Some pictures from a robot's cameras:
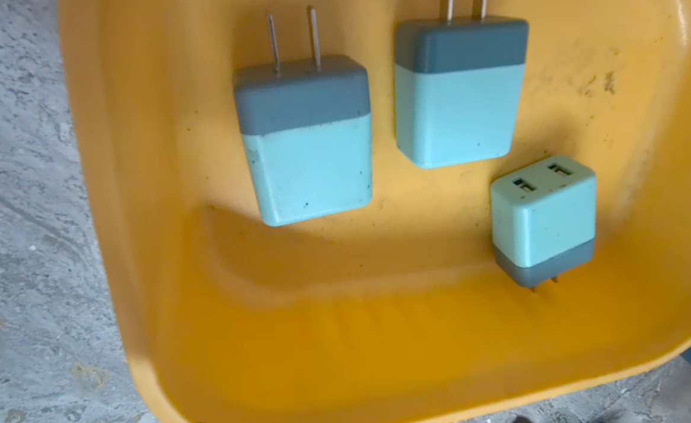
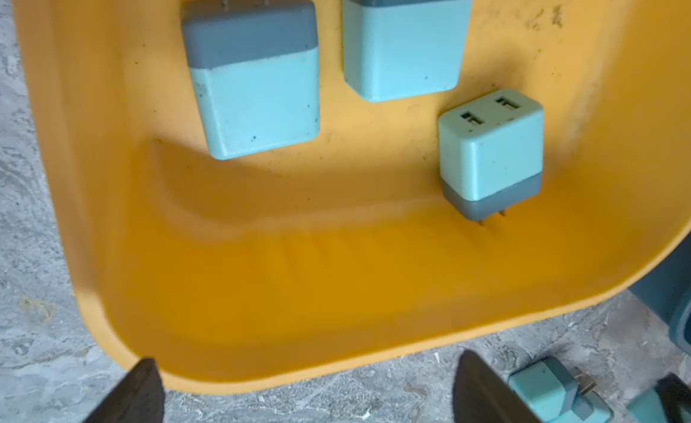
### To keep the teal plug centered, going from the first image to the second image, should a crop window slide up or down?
Up

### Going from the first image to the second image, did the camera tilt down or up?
Down

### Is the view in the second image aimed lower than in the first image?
Yes

